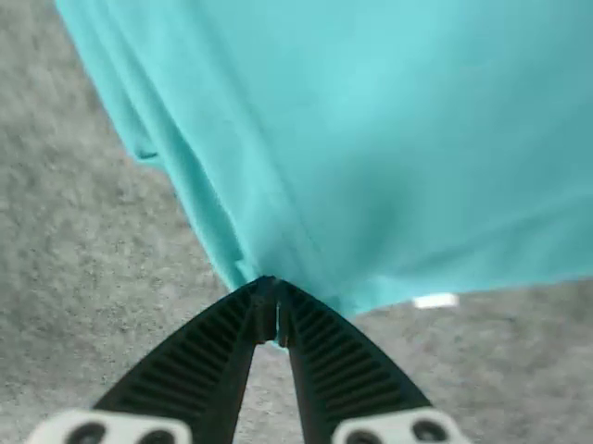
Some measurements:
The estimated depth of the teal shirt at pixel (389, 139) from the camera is 0.123 m.
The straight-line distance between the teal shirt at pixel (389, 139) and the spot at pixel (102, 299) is 0.129 m.
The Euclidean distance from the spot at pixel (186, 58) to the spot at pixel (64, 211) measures 0.075 m.
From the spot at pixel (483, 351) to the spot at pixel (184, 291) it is 0.128 m.
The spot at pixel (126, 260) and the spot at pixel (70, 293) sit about 0.031 m from each other.
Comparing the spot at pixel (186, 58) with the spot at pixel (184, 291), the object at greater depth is the spot at pixel (184, 291).
